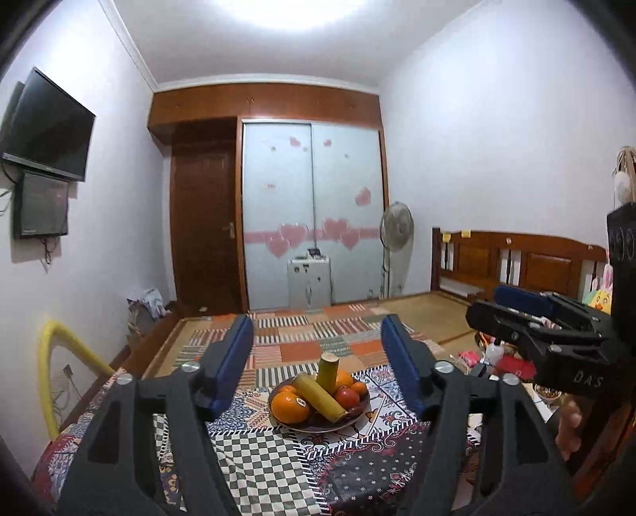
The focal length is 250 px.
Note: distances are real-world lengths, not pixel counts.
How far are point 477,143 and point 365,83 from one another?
169.3 cm

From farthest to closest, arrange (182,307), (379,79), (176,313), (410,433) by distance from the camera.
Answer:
1. (182,307)
2. (379,79)
3. (176,313)
4. (410,433)

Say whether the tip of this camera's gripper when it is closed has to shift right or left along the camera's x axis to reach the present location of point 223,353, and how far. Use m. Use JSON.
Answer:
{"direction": "left", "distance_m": 0.039}

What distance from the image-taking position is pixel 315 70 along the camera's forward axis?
6.621ft

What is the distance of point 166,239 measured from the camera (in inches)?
100.12

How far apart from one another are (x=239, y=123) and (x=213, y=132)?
476 mm

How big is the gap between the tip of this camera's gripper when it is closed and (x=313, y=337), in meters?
1.09

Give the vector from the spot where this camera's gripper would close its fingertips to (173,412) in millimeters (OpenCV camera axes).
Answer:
(-46, 15, -75)

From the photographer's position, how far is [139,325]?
151.4 centimetres

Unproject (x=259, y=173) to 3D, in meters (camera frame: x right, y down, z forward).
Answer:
(-0.570, -0.791, 2.208)

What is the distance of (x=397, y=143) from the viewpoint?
221.4 cm

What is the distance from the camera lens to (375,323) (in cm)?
129.8

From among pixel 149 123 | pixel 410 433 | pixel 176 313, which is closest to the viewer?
pixel 410 433

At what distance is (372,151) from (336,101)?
27.27 inches

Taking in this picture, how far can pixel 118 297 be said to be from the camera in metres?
1.40

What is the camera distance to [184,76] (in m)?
1.72

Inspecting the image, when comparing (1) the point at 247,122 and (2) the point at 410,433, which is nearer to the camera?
(2) the point at 410,433

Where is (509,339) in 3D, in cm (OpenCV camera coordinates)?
(10.5, 4.6, 9.8)

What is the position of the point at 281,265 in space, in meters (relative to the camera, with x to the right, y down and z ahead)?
(-0.361, 0.090, 2.338)

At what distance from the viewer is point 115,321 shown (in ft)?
4.25

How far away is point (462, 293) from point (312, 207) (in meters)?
1.56

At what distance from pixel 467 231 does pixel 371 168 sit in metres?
1.34

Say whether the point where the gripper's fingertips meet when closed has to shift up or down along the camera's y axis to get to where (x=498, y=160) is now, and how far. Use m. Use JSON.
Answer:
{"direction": "up", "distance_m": 0.616}

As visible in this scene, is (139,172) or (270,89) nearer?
(139,172)

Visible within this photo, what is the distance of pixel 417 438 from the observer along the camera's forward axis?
0.970 feet

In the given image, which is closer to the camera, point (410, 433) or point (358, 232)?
point (410, 433)

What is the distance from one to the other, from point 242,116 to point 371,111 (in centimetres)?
142.1
